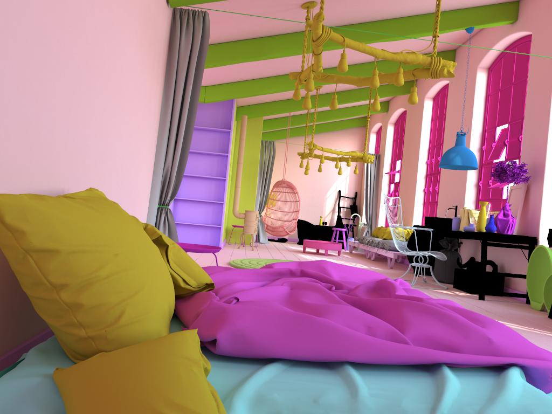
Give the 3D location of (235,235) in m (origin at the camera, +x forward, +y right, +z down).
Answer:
(11.49, -0.98, 0.56)

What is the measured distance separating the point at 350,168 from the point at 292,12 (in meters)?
9.44

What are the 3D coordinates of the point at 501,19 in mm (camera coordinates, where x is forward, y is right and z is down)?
(6740, 3173, -2719)

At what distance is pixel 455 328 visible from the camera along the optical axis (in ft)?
6.49

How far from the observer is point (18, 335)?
6.70 ft

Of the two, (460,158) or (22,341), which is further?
(460,158)

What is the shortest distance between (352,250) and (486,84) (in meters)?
6.35

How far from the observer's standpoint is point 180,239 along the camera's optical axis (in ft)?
31.1

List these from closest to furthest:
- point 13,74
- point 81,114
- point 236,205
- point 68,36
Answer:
1. point 13,74
2. point 68,36
3. point 81,114
4. point 236,205

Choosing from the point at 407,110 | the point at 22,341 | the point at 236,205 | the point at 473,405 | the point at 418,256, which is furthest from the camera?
the point at 407,110

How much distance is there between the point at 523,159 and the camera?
6275mm

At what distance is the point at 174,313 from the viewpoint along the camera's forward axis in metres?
2.45

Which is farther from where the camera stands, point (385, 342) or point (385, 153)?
point (385, 153)

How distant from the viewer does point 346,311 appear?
1.95m

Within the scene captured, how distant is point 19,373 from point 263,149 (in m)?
11.6

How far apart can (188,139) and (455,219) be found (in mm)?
4161

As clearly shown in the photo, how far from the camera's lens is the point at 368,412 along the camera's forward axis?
150cm

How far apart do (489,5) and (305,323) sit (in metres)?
6.62

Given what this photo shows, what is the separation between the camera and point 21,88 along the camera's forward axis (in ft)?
6.12

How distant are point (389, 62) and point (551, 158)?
3777 mm

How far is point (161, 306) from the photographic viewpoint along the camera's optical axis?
69.2 inches

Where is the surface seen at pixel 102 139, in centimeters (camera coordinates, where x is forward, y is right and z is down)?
(294, -107, -45)
